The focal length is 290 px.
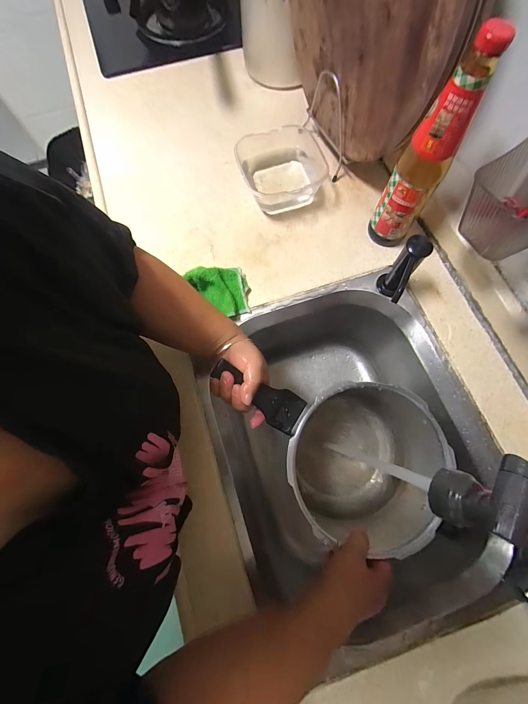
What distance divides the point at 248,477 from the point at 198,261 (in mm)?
388

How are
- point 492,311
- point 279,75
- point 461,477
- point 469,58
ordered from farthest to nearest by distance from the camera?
point 279,75, point 492,311, point 469,58, point 461,477

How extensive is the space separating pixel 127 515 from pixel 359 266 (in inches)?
19.45

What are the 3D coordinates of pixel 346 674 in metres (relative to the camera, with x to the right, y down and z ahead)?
(0.100, 0.390, 0.345)

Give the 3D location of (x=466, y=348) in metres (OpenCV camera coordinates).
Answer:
(0.332, -0.005, 0.469)

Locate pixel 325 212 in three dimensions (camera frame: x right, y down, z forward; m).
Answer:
(0.122, -0.275, 0.561)

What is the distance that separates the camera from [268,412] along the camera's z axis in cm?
38.3

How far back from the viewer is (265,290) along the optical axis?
0.50 meters

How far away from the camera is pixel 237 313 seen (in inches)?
19.13

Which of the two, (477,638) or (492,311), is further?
(492,311)

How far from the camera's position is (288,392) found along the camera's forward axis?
38.9 centimetres

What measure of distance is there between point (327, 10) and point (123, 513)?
0.76 meters

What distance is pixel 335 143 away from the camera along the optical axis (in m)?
0.57

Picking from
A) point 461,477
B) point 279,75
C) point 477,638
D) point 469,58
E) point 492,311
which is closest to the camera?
point 461,477

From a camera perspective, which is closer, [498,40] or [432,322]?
[498,40]

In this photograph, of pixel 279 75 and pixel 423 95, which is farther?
pixel 279 75

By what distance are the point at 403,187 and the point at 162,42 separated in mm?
819

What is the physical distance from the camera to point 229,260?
0.53 meters

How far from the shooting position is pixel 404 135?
42.0 cm

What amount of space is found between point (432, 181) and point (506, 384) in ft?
1.08

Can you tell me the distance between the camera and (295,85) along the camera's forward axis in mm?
652

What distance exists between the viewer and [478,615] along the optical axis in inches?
14.18

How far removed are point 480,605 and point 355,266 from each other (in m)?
0.52
